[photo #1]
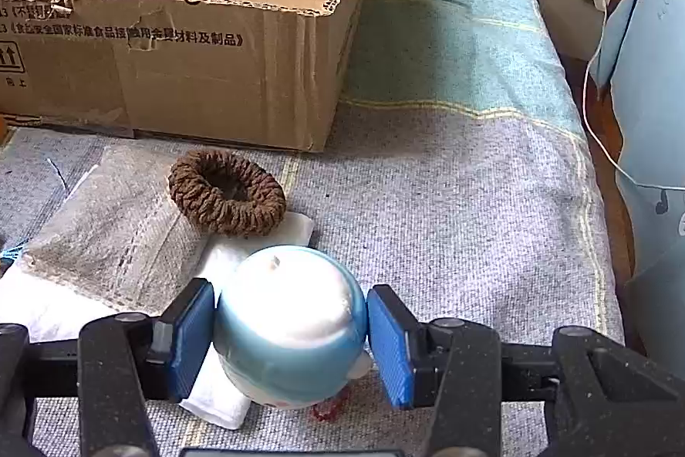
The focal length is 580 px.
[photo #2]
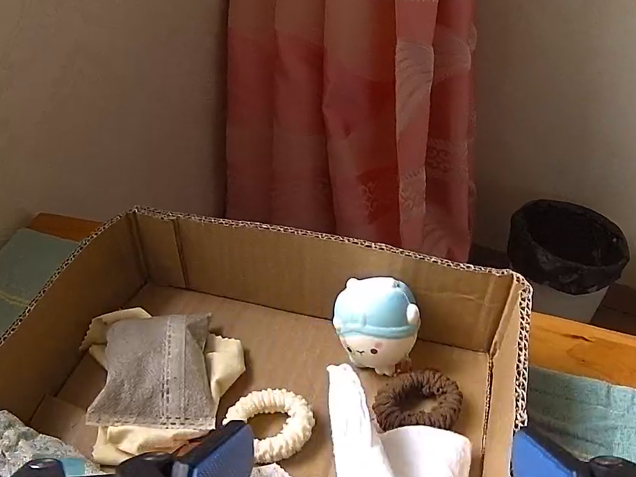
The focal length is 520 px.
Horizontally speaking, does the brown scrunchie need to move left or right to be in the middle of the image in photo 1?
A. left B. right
B
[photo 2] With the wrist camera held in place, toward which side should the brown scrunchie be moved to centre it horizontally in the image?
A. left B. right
A
